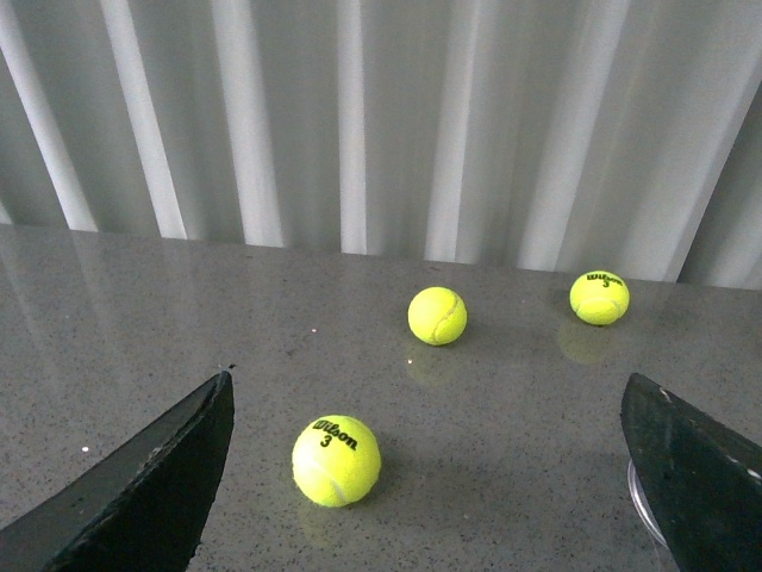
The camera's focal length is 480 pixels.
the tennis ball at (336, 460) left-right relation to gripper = left
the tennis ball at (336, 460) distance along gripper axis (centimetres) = 16
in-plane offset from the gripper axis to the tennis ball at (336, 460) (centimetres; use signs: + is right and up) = [-4, -21]
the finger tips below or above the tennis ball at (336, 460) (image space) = above
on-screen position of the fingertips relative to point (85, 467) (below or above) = above
